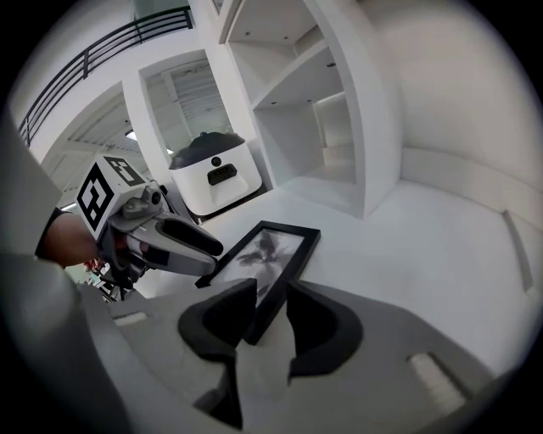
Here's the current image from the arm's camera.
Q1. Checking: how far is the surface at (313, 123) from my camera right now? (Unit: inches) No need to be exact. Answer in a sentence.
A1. The surface at (313, 123) sits 15in from the camera.

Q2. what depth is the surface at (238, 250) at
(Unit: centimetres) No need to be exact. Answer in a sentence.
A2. The z-distance from the camera to the surface at (238, 250) is 19cm.

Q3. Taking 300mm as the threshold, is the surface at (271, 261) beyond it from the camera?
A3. Nope

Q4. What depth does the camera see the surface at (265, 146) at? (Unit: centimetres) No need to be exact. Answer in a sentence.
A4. Along the camera's viewing axis, the surface at (265, 146) is 34cm out.

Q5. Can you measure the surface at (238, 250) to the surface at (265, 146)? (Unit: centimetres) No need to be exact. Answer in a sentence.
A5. Measured in 3D, the distance from the surface at (238, 250) to the surface at (265, 146) is 30cm.

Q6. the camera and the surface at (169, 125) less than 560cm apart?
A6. Yep

